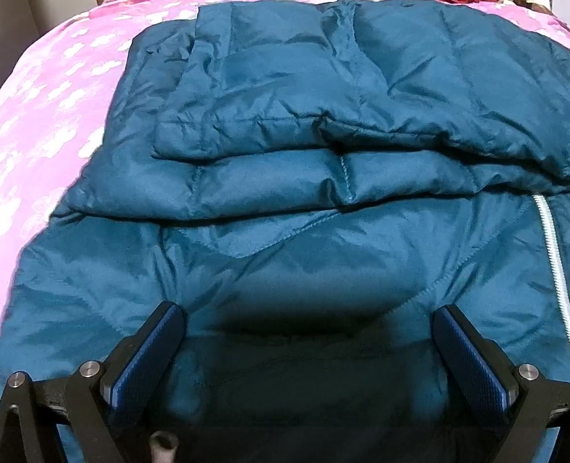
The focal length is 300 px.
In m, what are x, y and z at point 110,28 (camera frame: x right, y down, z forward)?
(-0.316, -0.350, 0.376)

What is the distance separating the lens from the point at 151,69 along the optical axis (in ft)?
0.50

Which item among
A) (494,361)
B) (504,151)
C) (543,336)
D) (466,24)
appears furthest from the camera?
(466,24)

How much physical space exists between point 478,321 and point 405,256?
0.135 ft

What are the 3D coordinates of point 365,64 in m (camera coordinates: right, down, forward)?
(0.042, -0.091, 0.142)

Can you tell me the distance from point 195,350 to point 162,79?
14.3 centimetres

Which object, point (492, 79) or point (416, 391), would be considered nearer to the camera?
point (416, 391)

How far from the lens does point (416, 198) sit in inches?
4.81

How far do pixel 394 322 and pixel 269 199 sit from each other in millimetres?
67

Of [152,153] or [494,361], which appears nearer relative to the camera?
[494,361]

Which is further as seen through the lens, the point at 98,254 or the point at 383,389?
the point at 98,254

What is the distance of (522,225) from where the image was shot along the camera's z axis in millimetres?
113

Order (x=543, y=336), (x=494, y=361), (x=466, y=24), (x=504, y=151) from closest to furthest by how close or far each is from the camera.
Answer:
(x=494, y=361) → (x=543, y=336) → (x=504, y=151) → (x=466, y=24)

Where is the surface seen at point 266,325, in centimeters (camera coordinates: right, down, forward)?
(-0.7, 3.4, 10.6)

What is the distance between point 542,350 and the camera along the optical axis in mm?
81

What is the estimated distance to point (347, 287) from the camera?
4.24 inches

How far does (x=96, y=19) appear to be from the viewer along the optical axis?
398 millimetres

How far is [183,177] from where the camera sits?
12.3cm

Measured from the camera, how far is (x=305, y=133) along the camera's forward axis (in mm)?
116

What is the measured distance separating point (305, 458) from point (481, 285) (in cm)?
9.5

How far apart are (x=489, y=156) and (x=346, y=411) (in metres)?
0.12

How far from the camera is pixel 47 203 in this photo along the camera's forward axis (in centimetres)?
16.7

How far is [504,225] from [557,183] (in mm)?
49
